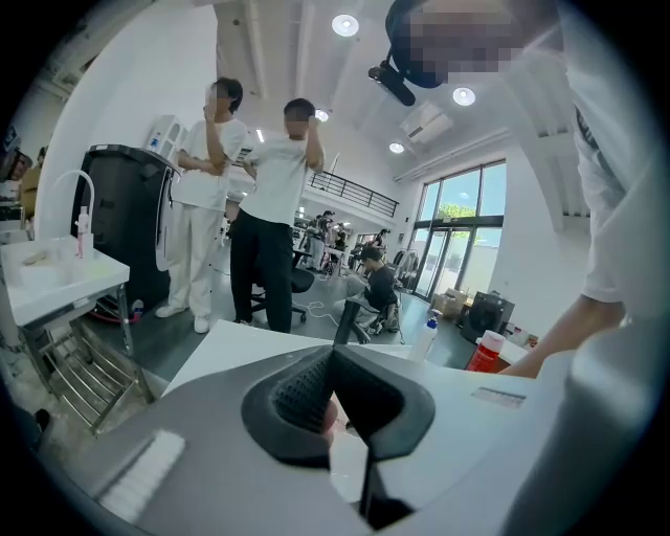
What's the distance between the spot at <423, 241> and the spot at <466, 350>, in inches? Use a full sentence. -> In the real scene, the spot at <423, 241> and the spot at <466, 350> are separated by 162.9 inches, point to point.
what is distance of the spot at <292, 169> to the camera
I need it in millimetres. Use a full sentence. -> The spot at <292, 169> has a depth from the camera of 839 millimetres.
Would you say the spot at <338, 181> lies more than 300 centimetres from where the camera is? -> Yes
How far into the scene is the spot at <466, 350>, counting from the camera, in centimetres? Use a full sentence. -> The distance from the camera to the spot at <466, 350> is 182.1 centimetres.
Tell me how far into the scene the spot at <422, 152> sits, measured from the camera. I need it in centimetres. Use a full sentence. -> The spot at <422, 152> has a depth from the camera of 472.6 centimetres.
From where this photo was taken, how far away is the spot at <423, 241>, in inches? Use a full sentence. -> From the viewpoint of this photo, the spot at <423, 241> is 202.6 inches away.
